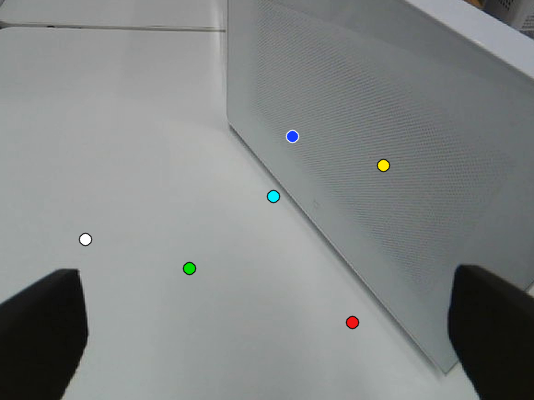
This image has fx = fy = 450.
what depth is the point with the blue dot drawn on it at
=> 16.0 inches
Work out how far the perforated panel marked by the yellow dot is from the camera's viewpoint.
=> 12.3 inches
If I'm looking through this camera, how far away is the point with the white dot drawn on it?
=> 16.6 inches
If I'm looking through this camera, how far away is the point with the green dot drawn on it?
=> 16.1 inches
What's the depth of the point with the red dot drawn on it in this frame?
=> 15.1 inches
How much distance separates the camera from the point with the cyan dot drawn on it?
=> 18.5 inches
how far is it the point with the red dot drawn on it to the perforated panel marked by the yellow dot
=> 5.7 inches
